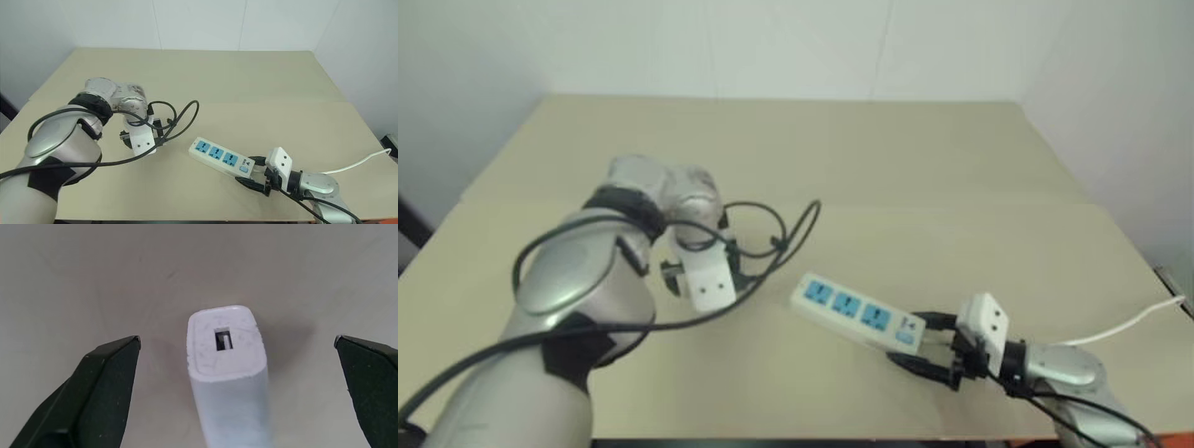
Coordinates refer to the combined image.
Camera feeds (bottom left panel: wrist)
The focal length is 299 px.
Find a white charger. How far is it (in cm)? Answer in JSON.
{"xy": [232, 399], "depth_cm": 8.5}
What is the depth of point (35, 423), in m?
0.061
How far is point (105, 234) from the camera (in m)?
0.092
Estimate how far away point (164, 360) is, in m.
0.114
